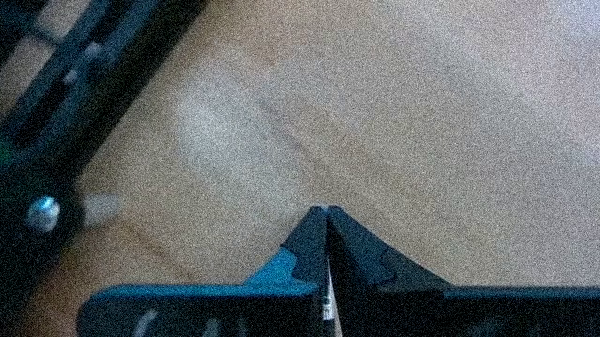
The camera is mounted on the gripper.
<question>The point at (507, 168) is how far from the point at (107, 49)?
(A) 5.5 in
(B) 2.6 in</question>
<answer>(A)</answer>
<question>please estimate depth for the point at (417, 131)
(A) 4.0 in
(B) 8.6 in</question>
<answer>(A)</answer>
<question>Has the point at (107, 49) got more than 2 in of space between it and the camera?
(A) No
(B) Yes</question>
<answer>(B)</answer>
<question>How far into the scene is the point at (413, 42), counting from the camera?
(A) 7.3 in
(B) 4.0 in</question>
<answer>(B)</answer>
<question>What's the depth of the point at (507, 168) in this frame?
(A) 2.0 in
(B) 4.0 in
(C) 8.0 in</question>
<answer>(B)</answer>
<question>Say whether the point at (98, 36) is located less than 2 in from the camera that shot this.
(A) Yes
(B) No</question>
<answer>(B)</answer>
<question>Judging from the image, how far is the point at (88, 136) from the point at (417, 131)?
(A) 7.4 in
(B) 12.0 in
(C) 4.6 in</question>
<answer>(C)</answer>
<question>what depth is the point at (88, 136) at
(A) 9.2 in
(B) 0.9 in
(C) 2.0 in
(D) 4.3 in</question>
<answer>(D)</answer>
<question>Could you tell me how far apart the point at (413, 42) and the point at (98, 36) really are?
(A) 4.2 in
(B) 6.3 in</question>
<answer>(A)</answer>
